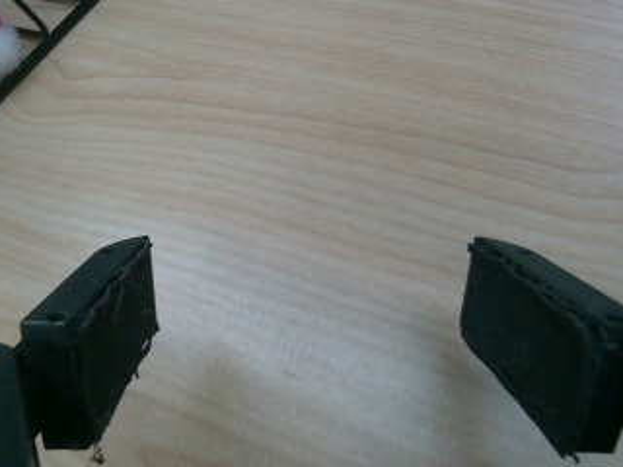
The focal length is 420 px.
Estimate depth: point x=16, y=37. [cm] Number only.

18.7

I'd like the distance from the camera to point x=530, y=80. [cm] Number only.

16.5

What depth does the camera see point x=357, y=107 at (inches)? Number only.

6.5

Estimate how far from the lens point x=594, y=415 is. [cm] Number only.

6.8

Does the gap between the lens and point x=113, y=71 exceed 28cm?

No

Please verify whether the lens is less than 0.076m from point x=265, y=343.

No

